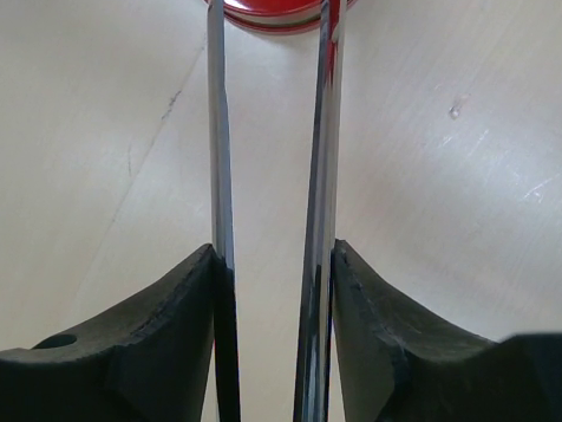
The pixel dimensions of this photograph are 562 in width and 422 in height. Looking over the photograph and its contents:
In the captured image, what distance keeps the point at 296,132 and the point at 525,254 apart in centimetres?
14.1

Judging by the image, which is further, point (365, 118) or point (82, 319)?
point (82, 319)

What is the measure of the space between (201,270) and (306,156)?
0.513 ft

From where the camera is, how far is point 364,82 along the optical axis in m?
0.249

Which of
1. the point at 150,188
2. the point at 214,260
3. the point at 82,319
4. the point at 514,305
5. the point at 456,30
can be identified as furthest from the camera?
the point at 82,319

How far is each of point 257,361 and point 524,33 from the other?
0.777 feet

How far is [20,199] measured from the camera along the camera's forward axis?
300mm

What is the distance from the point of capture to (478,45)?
0.772 feet

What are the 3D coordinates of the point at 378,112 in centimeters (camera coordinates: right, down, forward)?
(5.3, -5.3, 25.1)

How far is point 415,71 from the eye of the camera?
0.243 metres

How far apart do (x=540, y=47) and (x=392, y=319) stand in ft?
0.690

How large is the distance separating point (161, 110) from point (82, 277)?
0.120 metres

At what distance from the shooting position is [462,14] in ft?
0.768

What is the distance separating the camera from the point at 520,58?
233 mm

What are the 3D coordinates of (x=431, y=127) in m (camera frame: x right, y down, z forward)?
(0.081, -0.045, 0.247)

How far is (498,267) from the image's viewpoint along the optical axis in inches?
10.00

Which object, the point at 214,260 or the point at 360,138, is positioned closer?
the point at 214,260

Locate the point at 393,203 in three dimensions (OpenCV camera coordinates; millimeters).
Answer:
(63, -4, 258)

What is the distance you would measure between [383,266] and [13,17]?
26.6cm

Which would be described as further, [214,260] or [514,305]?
[514,305]

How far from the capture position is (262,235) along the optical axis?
275 millimetres

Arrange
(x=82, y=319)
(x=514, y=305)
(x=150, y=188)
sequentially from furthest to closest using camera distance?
1. (x=82, y=319)
2. (x=150, y=188)
3. (x=514, y=305)

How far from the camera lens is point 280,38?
25.3 cm
